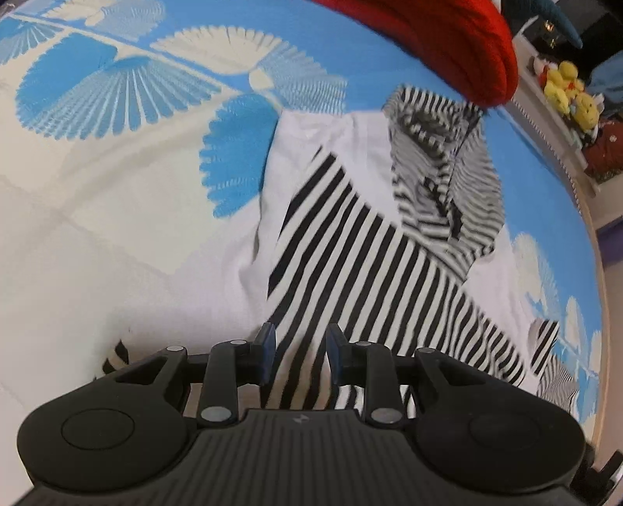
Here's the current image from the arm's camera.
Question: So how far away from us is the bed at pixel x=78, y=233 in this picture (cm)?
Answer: 17.0 cm

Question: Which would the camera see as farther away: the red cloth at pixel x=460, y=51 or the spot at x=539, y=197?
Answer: the spot at x=539, y=197

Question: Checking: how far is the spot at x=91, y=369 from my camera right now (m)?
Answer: 0.148 m

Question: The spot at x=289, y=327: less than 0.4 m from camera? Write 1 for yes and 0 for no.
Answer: 1

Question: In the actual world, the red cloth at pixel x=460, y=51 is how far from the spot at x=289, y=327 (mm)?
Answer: 647 mm

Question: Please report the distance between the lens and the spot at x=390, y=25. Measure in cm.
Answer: 44.8 cm

